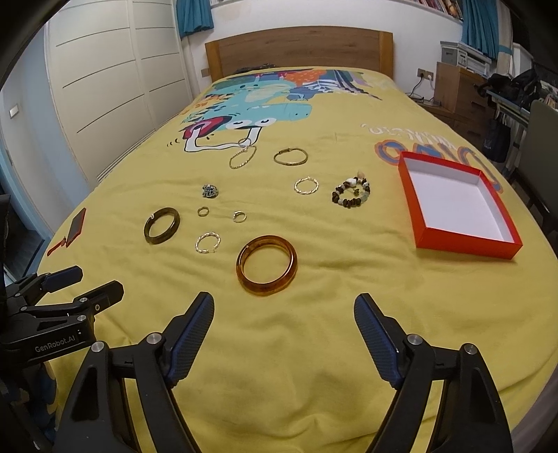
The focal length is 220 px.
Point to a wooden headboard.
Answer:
[300,51]

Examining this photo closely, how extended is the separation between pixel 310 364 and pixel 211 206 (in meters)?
0.28

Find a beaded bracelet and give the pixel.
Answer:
(350, 193)

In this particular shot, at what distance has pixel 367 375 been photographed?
15.6cm

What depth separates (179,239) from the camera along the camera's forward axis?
1.017 feet

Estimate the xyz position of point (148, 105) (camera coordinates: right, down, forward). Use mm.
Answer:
(-975, -957, 1107)

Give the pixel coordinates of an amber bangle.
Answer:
(266,265)

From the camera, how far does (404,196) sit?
308mm

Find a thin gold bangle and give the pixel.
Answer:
(289, 157)

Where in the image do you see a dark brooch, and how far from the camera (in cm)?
(210, 191), 37.4 cm

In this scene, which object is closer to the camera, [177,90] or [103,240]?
[103,240]

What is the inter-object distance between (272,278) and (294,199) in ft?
0.46

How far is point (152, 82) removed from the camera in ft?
3.45

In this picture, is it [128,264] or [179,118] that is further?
[179,118]

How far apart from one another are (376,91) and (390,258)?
1.15m

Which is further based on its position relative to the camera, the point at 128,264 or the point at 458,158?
the point at 458,158

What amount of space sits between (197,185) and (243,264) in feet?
0.74

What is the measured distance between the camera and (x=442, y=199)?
29.7 cm

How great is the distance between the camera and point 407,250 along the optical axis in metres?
0.24

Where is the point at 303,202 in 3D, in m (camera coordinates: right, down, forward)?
(0.030, -0.054, 0.321)

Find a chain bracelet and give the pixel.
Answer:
(243, 157)

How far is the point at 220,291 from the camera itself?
0.797 feet

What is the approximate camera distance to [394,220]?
10.95 inches
